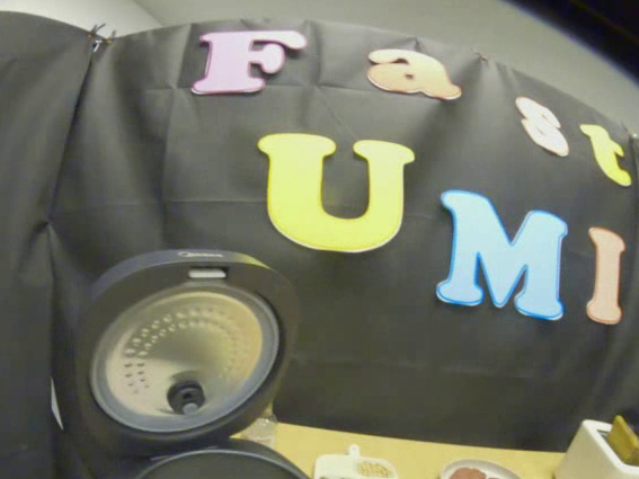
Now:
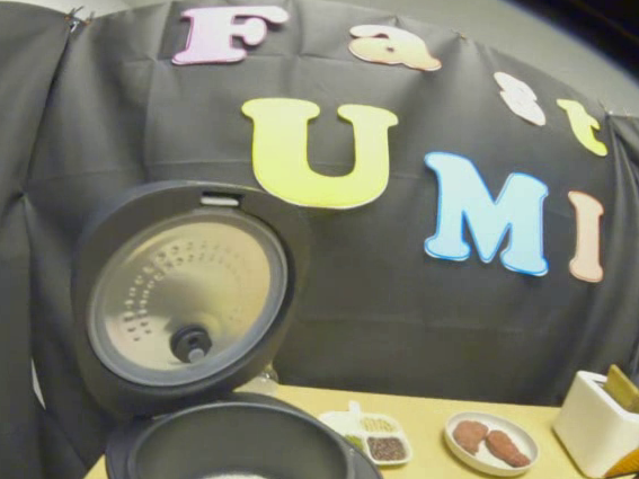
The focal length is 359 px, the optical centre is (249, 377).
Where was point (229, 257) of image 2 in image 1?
[221, 322]
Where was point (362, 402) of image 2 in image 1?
[362, 446]
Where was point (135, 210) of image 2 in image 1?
[134, 281]
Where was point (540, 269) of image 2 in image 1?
[555, 313]
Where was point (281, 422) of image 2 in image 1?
[266, 470]
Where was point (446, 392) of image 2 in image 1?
[450, 437]
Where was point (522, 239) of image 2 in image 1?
[538, 281]
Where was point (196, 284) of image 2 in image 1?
[191, 345]
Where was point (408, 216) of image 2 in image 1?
[421, 259]
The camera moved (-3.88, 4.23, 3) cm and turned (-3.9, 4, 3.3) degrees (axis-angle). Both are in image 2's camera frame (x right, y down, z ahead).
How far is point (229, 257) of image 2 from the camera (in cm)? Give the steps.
In image 1: (221, 322)
Lens distortion: too large to triangulate
Depth ≈ 32.4 cm
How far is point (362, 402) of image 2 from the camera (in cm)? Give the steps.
In image 1: (362, 446)
Lens distortion: too large to triangulate
Depth ≈ 77.2 cm
